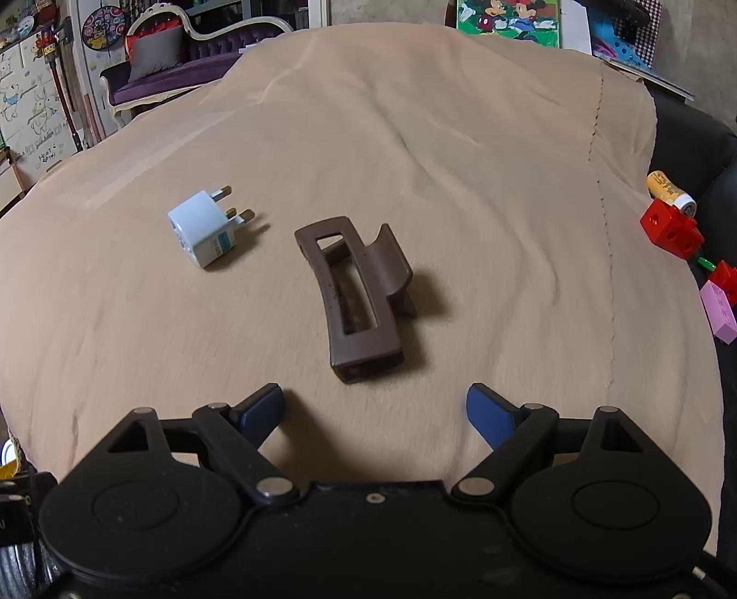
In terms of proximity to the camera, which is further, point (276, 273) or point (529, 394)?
point (276, 273)

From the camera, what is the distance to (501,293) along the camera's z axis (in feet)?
0.624

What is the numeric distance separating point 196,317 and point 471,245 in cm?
17.2

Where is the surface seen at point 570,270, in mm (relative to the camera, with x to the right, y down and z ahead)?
(131, -22, 208)

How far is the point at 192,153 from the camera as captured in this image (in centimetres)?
32.1

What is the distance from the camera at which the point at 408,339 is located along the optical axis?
0.170 m

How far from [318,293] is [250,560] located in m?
0.154

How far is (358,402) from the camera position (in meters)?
0.150

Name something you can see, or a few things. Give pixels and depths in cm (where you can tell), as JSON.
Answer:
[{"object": "small yellow tube", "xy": [667, 189]}, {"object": "pink brick", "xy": [718, 312]}, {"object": "white travel plug adapter", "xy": [203, 228], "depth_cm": 18.3}, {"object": "beige cloth", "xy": [413, 153], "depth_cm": 28.1}]

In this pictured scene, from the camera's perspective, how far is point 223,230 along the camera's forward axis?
191 millimetres

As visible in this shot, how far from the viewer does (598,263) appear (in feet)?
0.714

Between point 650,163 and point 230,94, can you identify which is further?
point 230,94

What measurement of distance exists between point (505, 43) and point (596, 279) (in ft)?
1.721

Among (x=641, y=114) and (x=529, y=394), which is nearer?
(x=529, y=394)

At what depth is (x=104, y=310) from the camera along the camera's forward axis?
18.2 cm

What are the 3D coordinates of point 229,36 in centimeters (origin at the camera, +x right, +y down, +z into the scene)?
(-92.0, -165.7, 150.3)

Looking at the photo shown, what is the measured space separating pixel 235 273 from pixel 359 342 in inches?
3.86

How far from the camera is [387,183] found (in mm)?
249
